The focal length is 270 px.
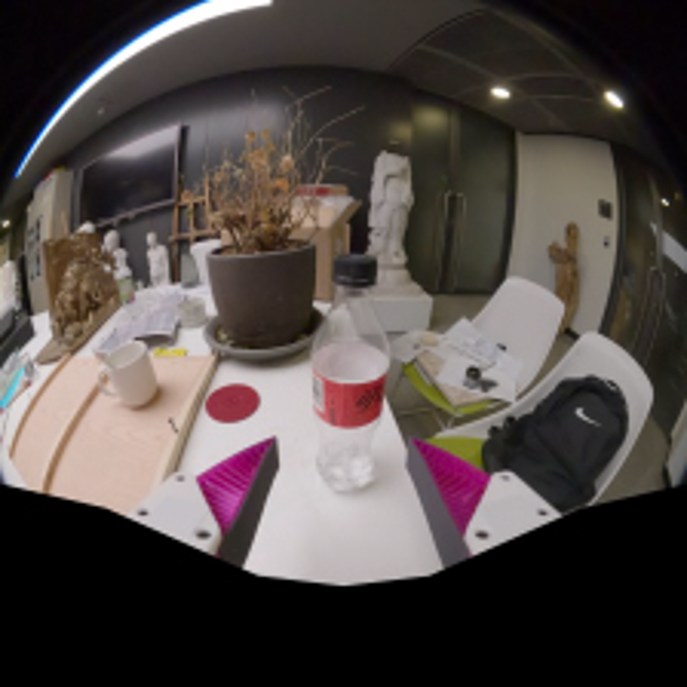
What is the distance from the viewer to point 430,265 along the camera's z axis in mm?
3032

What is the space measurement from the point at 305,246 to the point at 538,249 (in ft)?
11.72

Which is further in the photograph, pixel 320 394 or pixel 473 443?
pixel 473 443

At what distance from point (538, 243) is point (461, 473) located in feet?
12.46

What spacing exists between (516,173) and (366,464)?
13.539 feet

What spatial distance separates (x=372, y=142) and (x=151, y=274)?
2.49m

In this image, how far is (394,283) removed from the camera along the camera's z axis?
2.22 m

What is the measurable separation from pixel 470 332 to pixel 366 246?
186.5cm

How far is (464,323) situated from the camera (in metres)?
1.15

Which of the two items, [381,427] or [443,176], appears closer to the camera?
[381,427]

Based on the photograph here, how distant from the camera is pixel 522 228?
9.292ft

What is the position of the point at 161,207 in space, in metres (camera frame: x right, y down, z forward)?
(-1.814, -1.329, 1.897)

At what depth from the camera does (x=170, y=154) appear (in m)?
1.61

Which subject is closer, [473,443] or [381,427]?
[381,427]

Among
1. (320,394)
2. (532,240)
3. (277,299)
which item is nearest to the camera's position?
(320,394)

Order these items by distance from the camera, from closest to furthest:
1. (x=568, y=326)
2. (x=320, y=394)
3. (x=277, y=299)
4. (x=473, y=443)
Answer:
(x=320, y=394)
(x=277, y=299)
(x=473, y=443)
(x=568, y=326)

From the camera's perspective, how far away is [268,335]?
19.35 inches

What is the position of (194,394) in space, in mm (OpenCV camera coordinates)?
(-236, 82, 368)

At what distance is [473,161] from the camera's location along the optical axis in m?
2.45

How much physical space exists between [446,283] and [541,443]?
297.9 centimetres

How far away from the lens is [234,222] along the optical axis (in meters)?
0.44

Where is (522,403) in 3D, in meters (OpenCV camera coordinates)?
(0.558, 0.193, 0.690)

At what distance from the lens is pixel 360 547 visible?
0.20 metres
